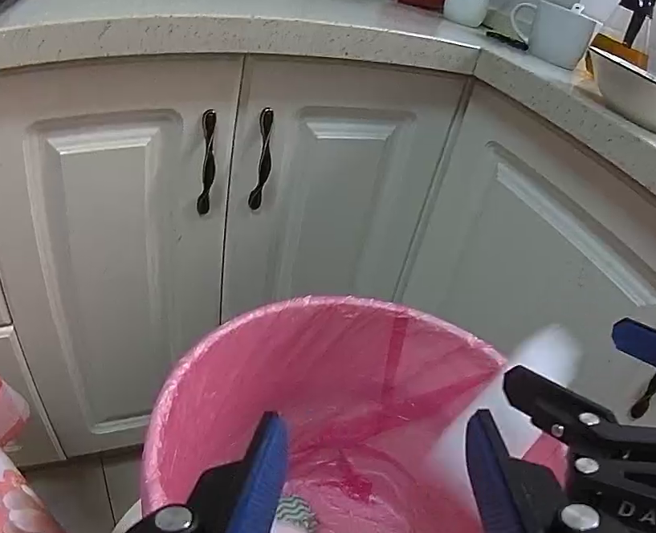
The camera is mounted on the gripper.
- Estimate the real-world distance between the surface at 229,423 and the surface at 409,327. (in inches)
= 5.6
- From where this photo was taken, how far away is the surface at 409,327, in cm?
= 33.2
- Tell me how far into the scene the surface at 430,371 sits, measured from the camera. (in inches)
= 13.4
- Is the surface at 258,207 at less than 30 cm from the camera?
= no
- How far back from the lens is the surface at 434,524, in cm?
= 37.6
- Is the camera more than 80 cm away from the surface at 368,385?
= no
